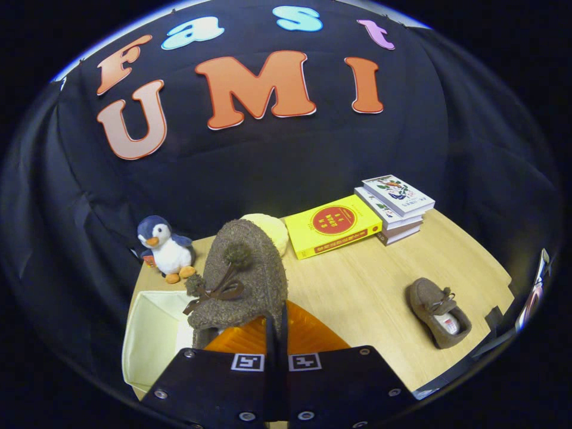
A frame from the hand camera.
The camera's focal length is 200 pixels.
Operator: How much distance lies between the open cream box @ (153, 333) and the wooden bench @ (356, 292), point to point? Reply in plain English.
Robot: The vector from the open cream box @ (153, 333) to the wooden bench @ (356, 292) has a length of 0.459m.
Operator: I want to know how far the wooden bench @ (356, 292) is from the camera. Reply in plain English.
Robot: The depth of the wooden bench @ (356, 292) is 0.408m.
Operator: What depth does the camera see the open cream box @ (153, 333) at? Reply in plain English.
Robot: The camera sees the open cream box @ (153, 333) at a depth of 0.242m.
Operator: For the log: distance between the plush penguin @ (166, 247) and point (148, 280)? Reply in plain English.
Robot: From the plush penguin @ (166, 247) to point (148, 280) it is 0.196m.
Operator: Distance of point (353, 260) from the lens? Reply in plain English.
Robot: Along the camera's viewing axis, point (353, 260) is 0.505m out.
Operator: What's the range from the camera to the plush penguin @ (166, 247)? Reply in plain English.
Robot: The distance between the camera and the plush penguin @ (166, 247) comes out to 0.456m.
